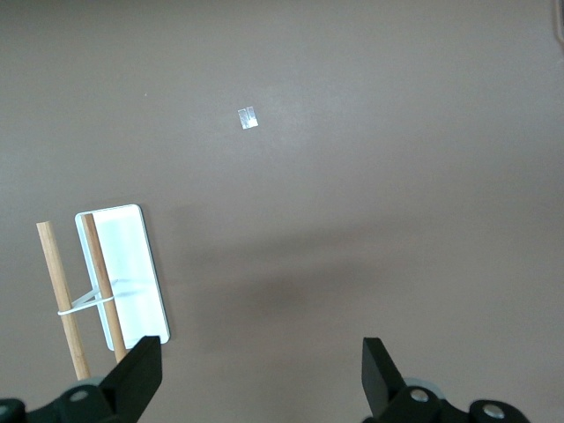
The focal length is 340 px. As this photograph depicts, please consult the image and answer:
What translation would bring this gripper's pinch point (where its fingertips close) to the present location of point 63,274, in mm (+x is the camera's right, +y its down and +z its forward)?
(-267, 12, 260)

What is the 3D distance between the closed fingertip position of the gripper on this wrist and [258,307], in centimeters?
41.7

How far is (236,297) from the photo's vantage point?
567mm

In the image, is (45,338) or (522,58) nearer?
(522,58)

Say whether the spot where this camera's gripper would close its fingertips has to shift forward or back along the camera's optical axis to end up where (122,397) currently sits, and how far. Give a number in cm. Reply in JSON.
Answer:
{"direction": "back", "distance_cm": 4.9}

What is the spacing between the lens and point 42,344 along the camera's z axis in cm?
58.0

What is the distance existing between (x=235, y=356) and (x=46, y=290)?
33.6 centimetres

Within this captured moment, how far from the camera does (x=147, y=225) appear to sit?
0.550m

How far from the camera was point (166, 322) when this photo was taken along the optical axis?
568mm

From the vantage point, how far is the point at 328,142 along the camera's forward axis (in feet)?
1.739

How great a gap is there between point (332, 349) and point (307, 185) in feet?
0.926

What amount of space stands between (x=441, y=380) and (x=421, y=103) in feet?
1.532

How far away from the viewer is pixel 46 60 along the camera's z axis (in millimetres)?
514

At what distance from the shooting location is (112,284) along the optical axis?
0.557 m

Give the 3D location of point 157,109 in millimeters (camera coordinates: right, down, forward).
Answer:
(-196, -163, 524)

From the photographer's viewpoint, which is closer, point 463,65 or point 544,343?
point 463,65

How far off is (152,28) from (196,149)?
0.618 ft

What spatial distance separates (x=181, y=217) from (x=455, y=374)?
21.17 inches

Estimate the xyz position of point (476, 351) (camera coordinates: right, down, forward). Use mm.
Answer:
(328, 233, 580)

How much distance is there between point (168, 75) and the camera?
0.516m

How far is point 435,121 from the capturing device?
0.525 metres

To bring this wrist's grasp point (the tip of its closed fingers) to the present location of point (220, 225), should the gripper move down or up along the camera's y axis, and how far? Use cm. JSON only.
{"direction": "up", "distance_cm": 4.6}

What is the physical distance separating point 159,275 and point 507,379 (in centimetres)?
62.2

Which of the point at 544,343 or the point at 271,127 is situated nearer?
the point at 271,127

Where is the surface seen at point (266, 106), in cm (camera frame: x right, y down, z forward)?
(-2.8, -16.7, 52.2)
